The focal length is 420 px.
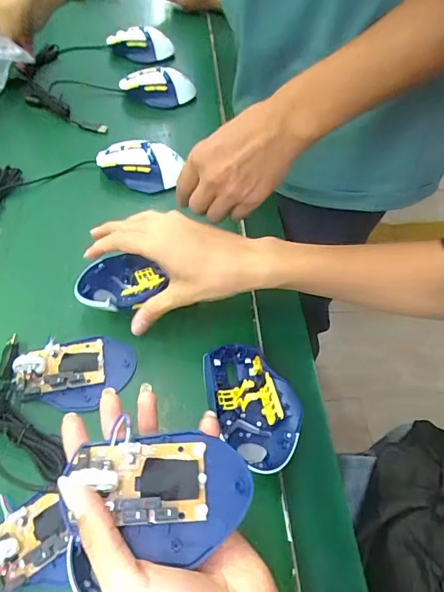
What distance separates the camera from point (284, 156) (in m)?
0.382

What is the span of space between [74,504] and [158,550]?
0.058 m

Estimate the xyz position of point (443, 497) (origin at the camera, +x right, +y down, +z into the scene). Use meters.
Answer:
(0.186, 0.169, 0.352)

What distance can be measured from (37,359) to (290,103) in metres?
0.316

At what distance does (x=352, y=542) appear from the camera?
336 millimetres

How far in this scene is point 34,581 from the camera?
30.7 cm

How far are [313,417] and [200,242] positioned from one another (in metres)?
0.196

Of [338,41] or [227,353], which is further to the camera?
[338,41]

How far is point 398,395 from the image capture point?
1.246 m

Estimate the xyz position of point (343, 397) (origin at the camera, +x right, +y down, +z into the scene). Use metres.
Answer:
(0.363, 0.303, 1.259)

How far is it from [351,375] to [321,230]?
2.626 feet

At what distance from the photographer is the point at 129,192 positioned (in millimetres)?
555

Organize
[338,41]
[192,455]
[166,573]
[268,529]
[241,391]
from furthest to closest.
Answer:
1. [338,41]
2. [241,391]
3. [268,529]
4. [192,455]
5. [166,573]

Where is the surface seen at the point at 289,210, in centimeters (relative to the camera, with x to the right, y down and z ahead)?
(8.7, -11.1, 54.5)

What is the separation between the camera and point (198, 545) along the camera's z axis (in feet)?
0.799

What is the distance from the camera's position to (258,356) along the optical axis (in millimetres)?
406

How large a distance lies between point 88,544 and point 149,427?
0.283 feet

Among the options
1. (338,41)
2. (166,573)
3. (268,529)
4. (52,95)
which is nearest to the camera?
(166,573)

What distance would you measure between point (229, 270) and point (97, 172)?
30.5 centimetres

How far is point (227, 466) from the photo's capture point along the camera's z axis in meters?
0.269

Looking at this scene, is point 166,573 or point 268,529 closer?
point 166,573

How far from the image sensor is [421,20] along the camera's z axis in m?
0.297

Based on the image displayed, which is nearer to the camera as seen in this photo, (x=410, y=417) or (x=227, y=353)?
(x=227, y=353)
